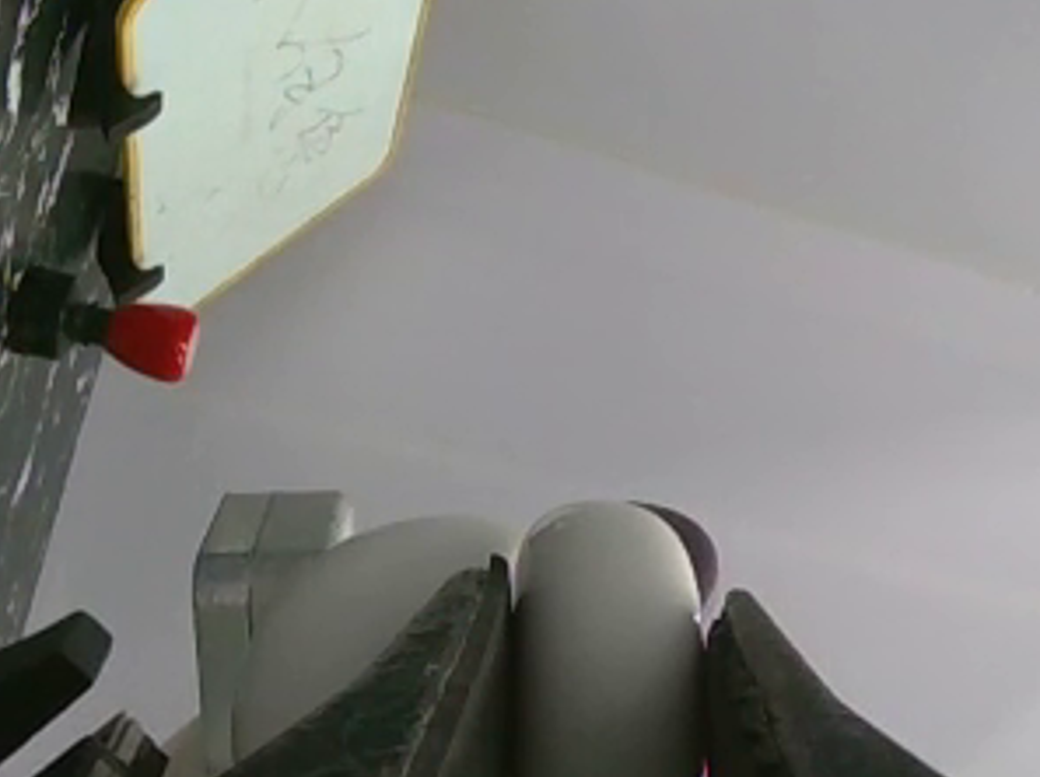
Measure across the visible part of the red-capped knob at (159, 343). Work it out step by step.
True span ≈ 4.1 cm
Edge pixels: (103, 343), (194, 343)
Span in the image = 194 − 103 = 91 px
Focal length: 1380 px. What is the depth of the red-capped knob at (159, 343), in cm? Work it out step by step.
Depth = focal length × true span ÷ span in the image = 1380 × 4.1 ÷ 91 = 62.2 cm
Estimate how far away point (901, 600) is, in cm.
94.2
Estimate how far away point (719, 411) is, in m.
0.947
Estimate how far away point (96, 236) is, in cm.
72.3
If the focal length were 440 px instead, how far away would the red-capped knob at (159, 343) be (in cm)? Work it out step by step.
Depth = focal length × true span ÷ span in the image = 440 × 4.1 ÷ 91 = 19.8 cm
